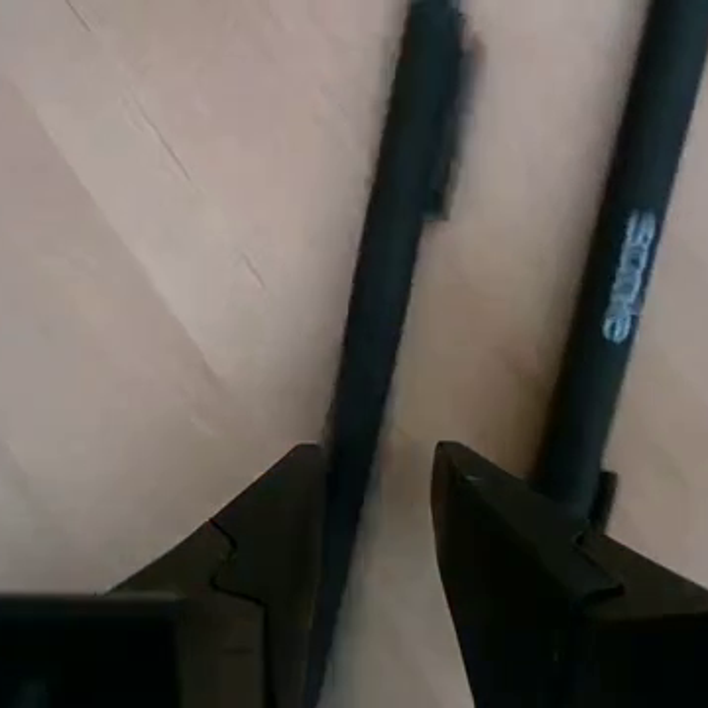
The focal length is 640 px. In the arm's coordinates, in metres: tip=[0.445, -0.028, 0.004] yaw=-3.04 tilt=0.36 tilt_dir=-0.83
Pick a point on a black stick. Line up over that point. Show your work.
Black stick: at (380, 317)
Going straight down, the gripper lands at: (384, 465)
Gap right in the picture ≈ 0.000 m
Gap up in the picture ≈ 0.026 m
Picture right, in the arm's axes = (cos(yaw), sin(yaw)) = (cos(-3.04), sin(-3.04)) = (-0.995, -0.101)
Picture up, in the arm's axes = (-sin(yaw), cos(yaw)) = (0.101, -0.995)
Move = gap right × picture right + gap up × picture up = 0.000 × (-0.995, -0.101) + 0.026 × (0.101, -0.995) = (0.003, -0.026) m
New position = tip + move = (0.445, -0.028) + (0.003, -0.026) = (0.448, -0.054) m
Distance to move = √(0.003² + (-0.026)²) = 0.026 m
Lined up already (within 0.02 m)? 0.026 ≥ 0.02, so no
